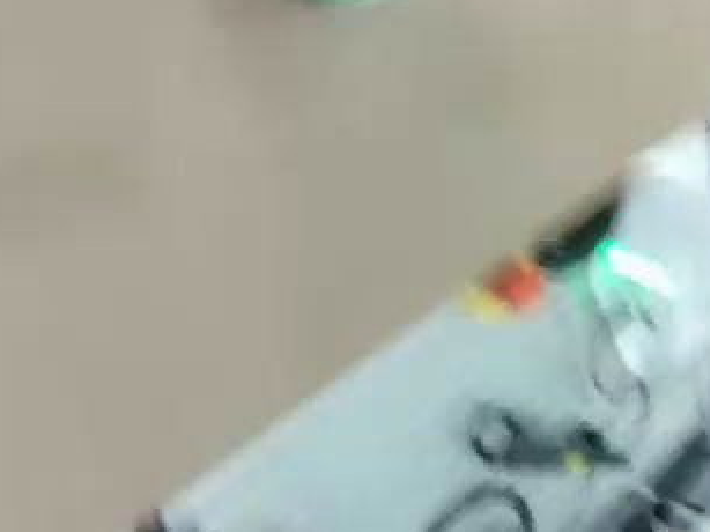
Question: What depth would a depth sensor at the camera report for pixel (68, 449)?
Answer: In camera coordinates, pixel (68, 449) has a depth of 40.5cm.

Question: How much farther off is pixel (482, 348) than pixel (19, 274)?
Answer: Depth-wise, pixel (482, 348) exceeds pixel (19, 274) by 38.8cm.

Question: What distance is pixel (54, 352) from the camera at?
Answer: In camera coordinates, pixel (54, 352) has a depth of 38.7cm.

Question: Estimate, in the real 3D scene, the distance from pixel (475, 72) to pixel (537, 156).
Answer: A string stretched from pixel (475, 72) to pixel (537, 156) would measure 8.2cm.

